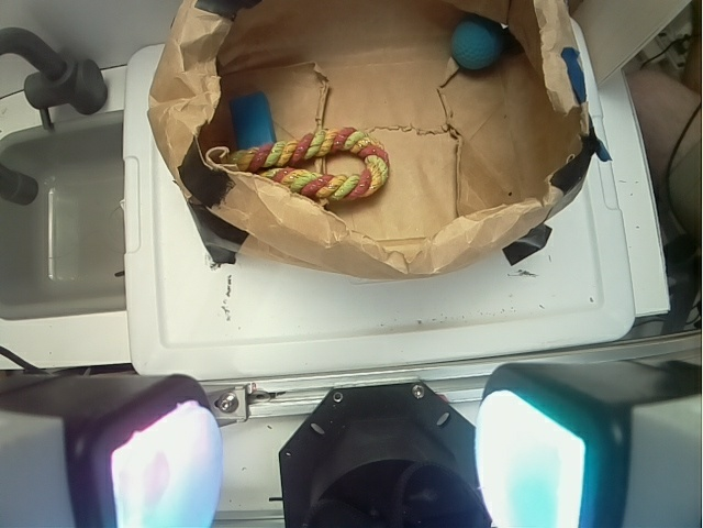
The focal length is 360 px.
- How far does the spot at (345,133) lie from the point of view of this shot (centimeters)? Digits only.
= 27
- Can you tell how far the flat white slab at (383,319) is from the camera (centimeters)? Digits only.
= 28
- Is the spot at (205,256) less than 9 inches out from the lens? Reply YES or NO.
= NO
